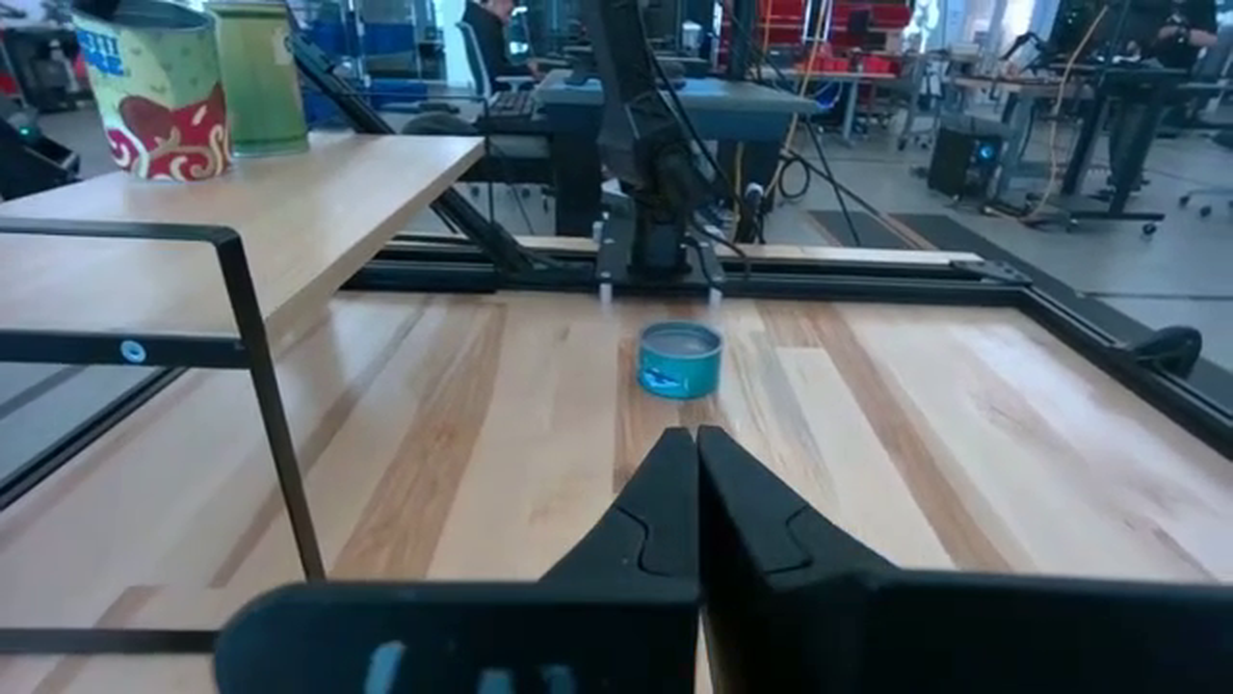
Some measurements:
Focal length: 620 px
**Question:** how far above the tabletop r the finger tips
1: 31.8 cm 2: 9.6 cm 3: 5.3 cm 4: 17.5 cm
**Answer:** 4

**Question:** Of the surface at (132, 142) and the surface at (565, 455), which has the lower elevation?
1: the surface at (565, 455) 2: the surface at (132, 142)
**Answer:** 1

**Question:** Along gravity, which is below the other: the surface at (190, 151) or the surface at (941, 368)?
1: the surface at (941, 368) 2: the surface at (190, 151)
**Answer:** 1

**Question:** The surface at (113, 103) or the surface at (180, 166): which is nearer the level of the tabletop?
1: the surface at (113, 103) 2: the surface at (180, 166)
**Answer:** 2

